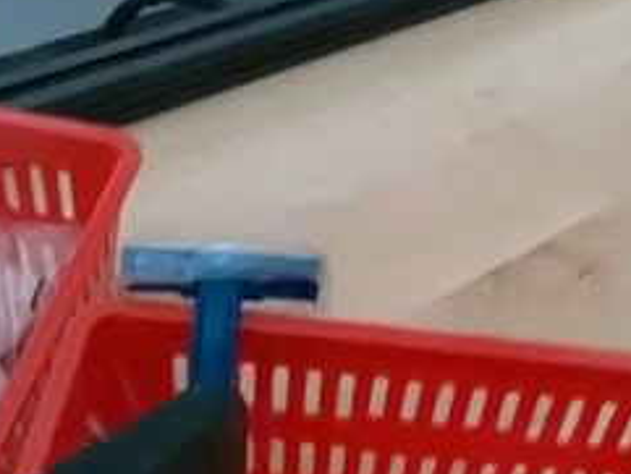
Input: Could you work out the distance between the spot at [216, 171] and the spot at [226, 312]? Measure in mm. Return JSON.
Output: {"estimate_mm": 117}
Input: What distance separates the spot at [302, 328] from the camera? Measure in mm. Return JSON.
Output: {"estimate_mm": 171}
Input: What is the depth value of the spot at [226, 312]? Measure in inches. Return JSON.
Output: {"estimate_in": 6.6}
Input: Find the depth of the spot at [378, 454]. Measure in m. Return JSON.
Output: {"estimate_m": 0.192}
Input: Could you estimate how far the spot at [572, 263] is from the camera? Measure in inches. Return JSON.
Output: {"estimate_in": 10.2}
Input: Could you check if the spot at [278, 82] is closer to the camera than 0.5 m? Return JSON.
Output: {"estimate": true}
